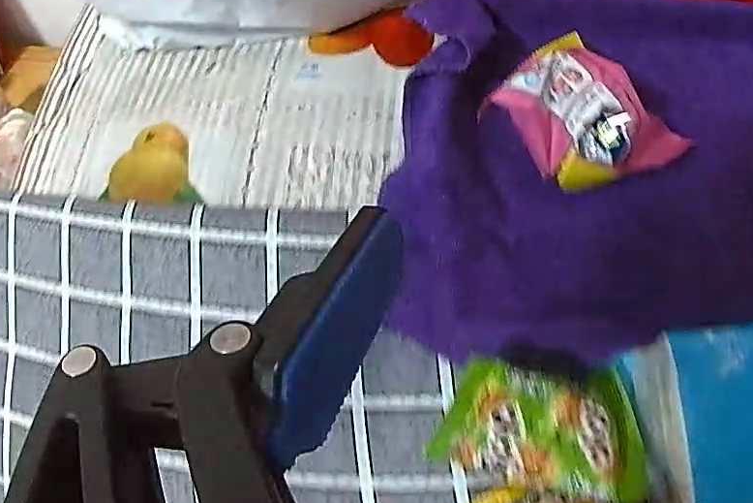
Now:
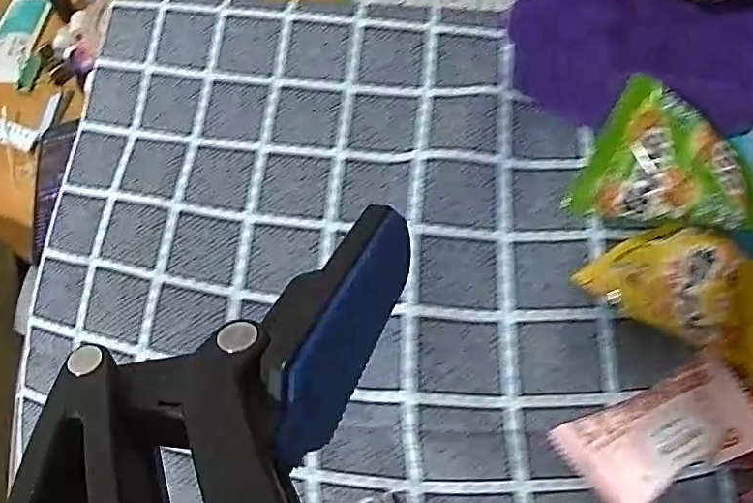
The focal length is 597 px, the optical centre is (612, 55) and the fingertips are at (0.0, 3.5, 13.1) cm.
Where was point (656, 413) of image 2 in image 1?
out of view
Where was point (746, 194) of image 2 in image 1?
[616, 461]
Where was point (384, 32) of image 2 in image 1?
[222, 247]
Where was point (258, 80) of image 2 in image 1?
[110, 300]
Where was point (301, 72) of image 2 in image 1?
[147, 291]
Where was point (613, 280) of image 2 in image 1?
out of view
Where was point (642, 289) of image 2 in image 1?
out of view
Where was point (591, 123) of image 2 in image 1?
[450, 356]
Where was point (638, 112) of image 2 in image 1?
[483, 387]
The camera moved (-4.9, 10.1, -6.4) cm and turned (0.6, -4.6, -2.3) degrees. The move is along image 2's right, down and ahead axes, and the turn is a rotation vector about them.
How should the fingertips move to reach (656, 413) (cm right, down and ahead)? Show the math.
Match in image 1: out of view, so can't triangulate
Depth ≈ 20.9 cm
Right of the camera ≈ 1.8 cm
Down from the camera ≈ 14.4 cm
From the fingertips = (right, down, depth) - fingertips = (1.8, 14.4, 20.9) - (0.0, 3.5, 13.1) = (1.8, 10.9, 7.8) cm
Would closing now pinch that exact spot? no
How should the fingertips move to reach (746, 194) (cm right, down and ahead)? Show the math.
Match in image 1: (616, 461)
Lens distortion: too large to triangulate
Depth ≈ 26.0 cm
Right of the camera ≈ 6.1 cm
Down from the camera ≈ 6.3 cm
From the fingertips = (right, down, depth) - fingertips = (6.1, 6.3, 26.0) - (0.0, 3.5, 13.1) = (6.1, 2.8, 12.9) cm
Would closing now pinch that exact spot? no
